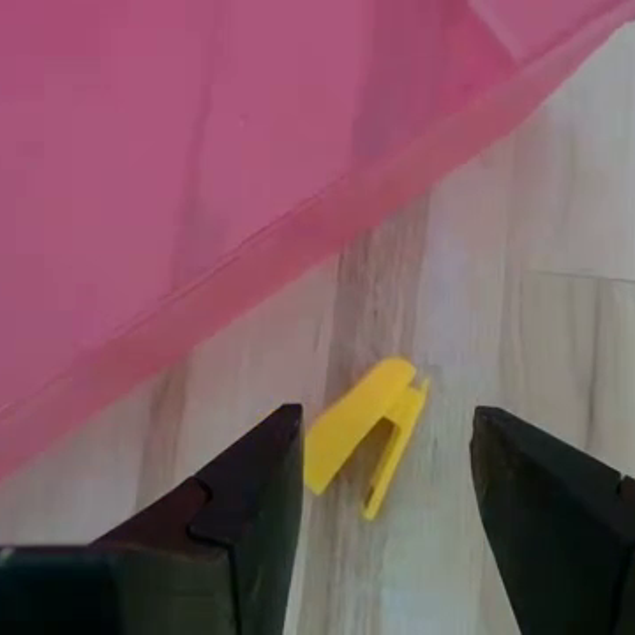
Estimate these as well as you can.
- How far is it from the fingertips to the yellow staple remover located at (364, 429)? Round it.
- The yellow staple remover located at (364, 429) is 0.03m away.
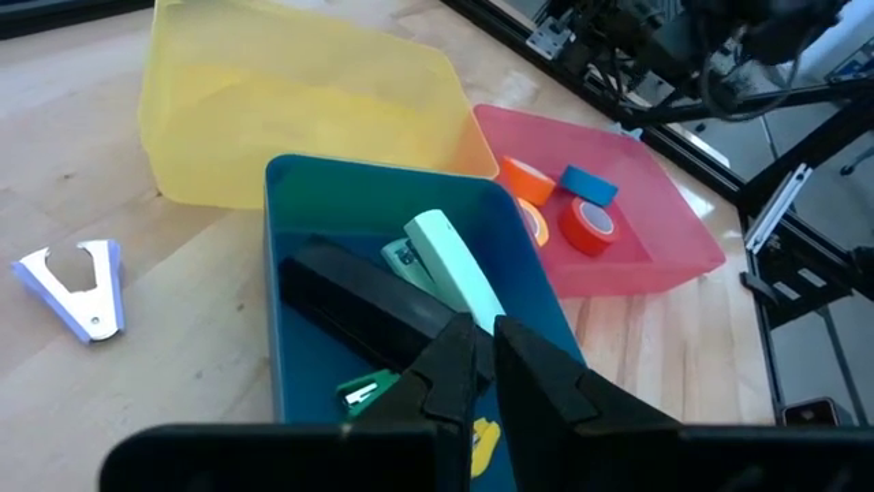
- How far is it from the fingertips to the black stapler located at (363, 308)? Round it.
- The black stapler located at (363, 308) is 0.16m away.
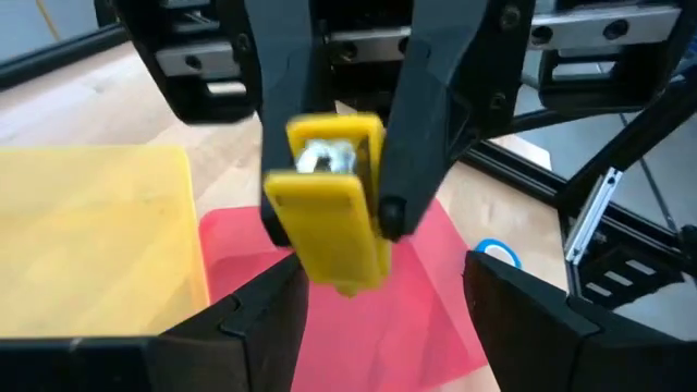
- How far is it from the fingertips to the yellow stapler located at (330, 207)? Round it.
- The yellow stapler located at (330, 207) is 0.06m away.
